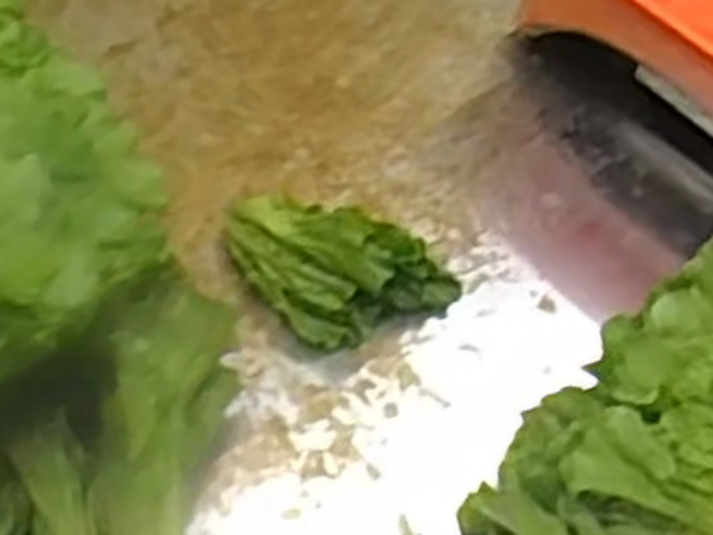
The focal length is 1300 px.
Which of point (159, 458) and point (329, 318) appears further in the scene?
point (329, 318)

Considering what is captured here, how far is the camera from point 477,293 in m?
0.704

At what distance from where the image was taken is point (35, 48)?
591mm

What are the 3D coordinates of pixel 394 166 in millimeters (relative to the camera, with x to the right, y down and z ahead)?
(22, -58, 752)

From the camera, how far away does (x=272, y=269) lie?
0.673 m

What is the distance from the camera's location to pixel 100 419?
556 millimetres

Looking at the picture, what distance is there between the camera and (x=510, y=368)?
681 mm

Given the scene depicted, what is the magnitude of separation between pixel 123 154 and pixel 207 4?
270 millimetres

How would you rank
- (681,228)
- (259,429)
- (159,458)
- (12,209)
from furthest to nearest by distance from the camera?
(681,228) > (259,429) > (159,458) > (12,209)

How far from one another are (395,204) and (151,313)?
0.683 feet

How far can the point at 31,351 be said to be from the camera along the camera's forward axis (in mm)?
467

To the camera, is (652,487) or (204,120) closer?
(652,487)

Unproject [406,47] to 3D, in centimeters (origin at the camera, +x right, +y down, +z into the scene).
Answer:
(3.1, -13.6, 80.6)

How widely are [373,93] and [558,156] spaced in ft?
0.383

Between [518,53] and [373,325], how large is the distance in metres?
0.230

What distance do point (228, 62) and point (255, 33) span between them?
30 millimetres

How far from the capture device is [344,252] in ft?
2.119

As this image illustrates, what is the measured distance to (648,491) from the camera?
0.575m

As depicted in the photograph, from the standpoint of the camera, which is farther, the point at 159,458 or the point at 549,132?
the point at 549,132

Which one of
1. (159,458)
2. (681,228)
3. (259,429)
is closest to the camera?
(159,458)

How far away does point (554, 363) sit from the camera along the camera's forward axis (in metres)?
0.682

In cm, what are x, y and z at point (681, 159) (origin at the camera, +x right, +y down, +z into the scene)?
(19.5, -6.5, 78.3)

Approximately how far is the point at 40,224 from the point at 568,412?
27.5cm
